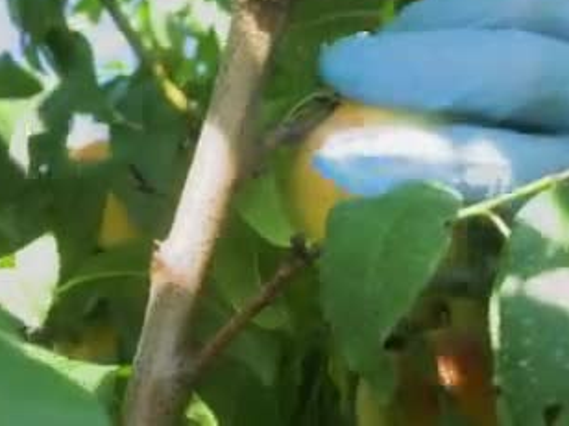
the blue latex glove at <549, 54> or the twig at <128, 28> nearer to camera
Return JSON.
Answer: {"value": "blue latex glove"}
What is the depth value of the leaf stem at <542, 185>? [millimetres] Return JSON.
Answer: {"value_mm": 821}
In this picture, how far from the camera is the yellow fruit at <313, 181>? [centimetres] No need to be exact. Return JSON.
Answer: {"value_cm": 89}
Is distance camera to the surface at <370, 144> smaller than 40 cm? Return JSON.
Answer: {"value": false}
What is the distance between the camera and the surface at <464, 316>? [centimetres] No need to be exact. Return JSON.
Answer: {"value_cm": 92}
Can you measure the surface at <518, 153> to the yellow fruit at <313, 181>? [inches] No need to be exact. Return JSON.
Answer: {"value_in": 3}
